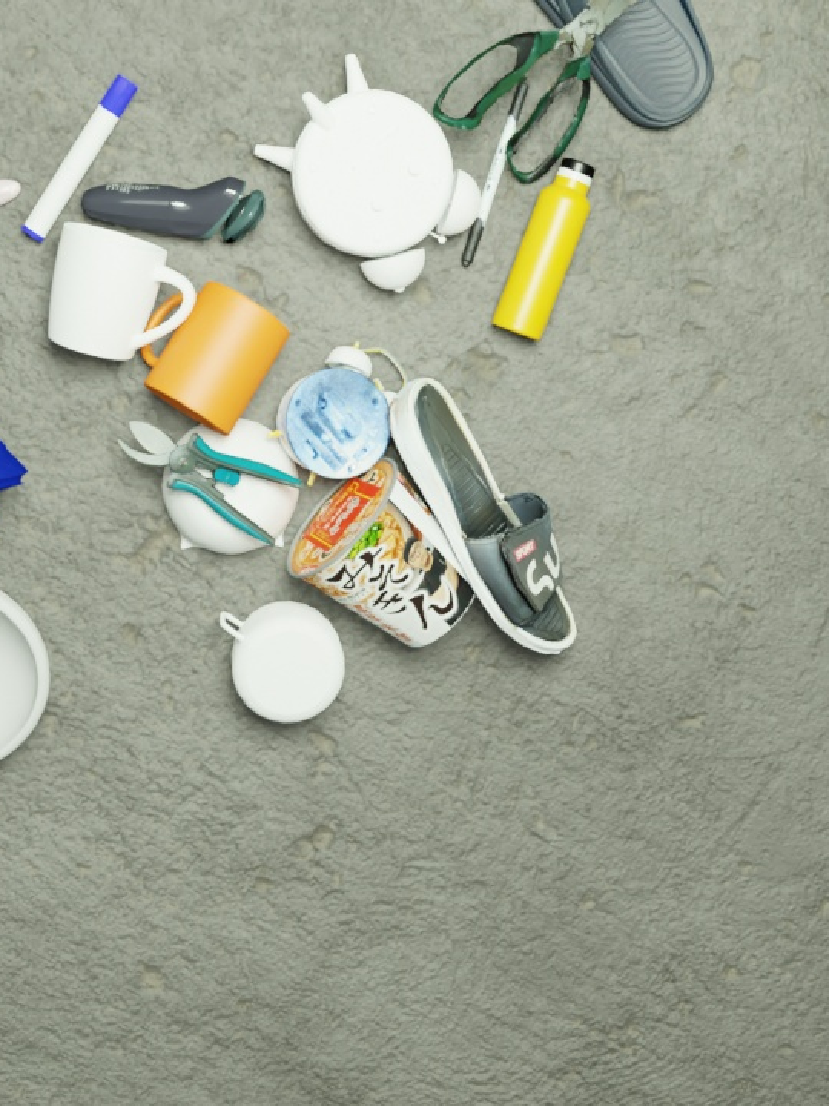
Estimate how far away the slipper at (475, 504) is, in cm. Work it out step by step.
Opposite edges: (416, 377), (562, 652)
Physical size across the line of sight ≈ 25.5 cm
Apparent size = √((562 - 416)² + (652 - 377)²) = 311 px
Focal length ≈ 1410 px
Depth = focal length × physical size / apparent size = 1410 × 25.5 / 311 = 115.6 cm
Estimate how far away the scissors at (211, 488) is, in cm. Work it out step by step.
Opposite edges: (130, 458), (292, 459)
Physical size across the line of sight ≈ 12.8 cm
Apparent size = √((292 - 130)² + (459 - 458)²) = 162 px
Depth = focal length × physical size / apparent size = 1410 × 12.8 / 162 = 111.4 cm
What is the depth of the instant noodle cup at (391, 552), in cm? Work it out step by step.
Opposite edges: (328, 495), (438, 640)
Physical size across the line of sight ≈ 15.0 cm
Apparent size = √((438 - 328)² + (640 - 495)²) = 182 px
Depth = focal length × physical size / apparent size = 1410 × 15.0 / 182 = 116.2 cm
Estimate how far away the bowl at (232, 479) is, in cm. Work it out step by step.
Opposite edges: (162, 487), (301, 487)
Physical size across the line of sight ≈ 11.4 cm
Apparent size = 301 - 162 = 139 px
Depth = focal length × physical size / apparent size = 1410 × 11.4 / 139 = 115.6 cm
